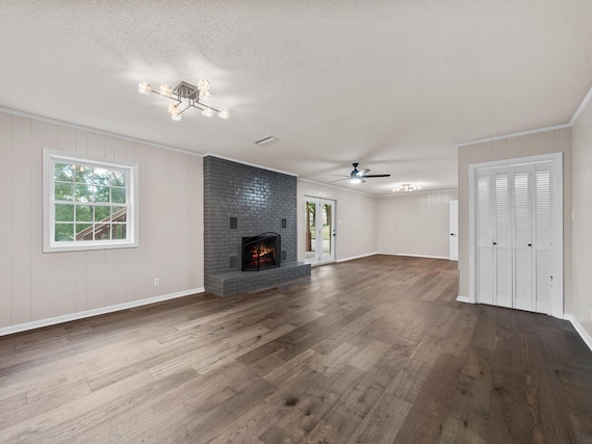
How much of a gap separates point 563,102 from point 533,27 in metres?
1.71

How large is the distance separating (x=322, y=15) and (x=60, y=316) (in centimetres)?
441

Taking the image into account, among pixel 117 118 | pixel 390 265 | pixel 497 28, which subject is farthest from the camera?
pixel 390 265

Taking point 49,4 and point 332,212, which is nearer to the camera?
point 49,4

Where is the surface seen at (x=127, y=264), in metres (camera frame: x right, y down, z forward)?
(-2.62, 0.66, 3.77)

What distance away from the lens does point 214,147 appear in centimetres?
427

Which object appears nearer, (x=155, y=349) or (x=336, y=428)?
(x=336, y=428)

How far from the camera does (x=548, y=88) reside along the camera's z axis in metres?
2.56

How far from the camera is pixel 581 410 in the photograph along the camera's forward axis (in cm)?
179

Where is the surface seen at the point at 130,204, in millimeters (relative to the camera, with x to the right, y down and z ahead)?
(-2638, -280, 3861)

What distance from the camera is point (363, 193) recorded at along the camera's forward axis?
9774mm

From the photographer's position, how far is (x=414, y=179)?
7198 mm

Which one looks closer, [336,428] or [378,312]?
[336,428]

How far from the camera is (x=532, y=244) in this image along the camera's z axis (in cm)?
373

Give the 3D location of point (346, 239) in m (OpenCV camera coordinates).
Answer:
(1.77, 0.62, 8.85)

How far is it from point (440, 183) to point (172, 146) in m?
7.49

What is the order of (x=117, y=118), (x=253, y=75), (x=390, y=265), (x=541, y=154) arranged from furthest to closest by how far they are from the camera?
(x=390, y=265), (x=541, y=154), (x=117, y=118), (x=253, y=75)

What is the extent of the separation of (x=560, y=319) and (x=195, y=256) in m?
5.59

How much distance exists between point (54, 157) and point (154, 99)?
183cm

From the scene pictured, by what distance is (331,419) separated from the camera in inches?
64.6

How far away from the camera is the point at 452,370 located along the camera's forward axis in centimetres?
223

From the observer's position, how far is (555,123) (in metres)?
3.42

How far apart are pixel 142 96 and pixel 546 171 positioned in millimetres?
5244
